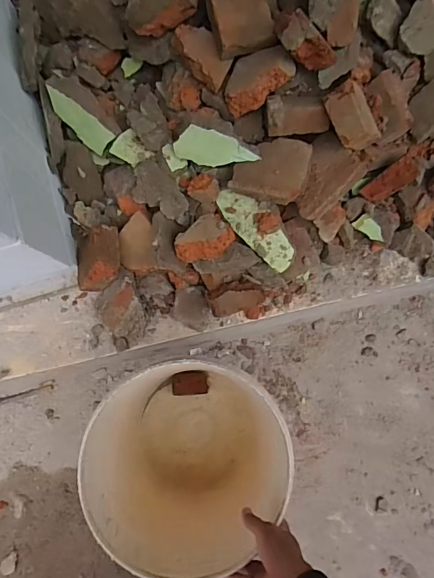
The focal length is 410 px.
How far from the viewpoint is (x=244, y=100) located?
0.698 m

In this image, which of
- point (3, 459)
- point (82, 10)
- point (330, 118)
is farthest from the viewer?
point (3, 459)

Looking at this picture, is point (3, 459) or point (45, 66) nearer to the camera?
point (45, 66)

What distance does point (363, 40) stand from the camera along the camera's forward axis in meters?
0.726

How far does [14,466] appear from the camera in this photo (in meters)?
0.937

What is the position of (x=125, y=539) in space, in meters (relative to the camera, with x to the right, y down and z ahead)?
(-0.138, 0.379, 0.622)

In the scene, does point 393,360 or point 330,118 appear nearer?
point 330,118

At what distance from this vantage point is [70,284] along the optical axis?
83.9 cm

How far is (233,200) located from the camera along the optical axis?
768 mm

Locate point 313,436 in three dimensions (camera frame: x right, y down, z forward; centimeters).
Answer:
(22.6, 34.5, 96.8)

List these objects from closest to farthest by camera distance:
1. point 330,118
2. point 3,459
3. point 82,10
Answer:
point 330,118 → point 82,10 → point 3,459

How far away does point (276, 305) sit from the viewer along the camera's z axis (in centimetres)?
84.5

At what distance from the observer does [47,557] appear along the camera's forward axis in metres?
0.927

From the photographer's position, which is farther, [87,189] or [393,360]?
[393,360]

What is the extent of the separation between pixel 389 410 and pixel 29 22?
43.29 inches

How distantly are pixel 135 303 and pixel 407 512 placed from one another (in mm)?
786

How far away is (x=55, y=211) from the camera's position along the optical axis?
77.8cm

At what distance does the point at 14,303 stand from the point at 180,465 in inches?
19.24

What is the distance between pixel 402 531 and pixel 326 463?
8.89 inches

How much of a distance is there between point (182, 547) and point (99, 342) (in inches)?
15.64

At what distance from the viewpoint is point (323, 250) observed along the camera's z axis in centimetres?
84.2

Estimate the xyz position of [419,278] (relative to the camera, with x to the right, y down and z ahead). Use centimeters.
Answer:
(42.0, -2.3, 85.4)

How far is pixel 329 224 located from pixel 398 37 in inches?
13.00
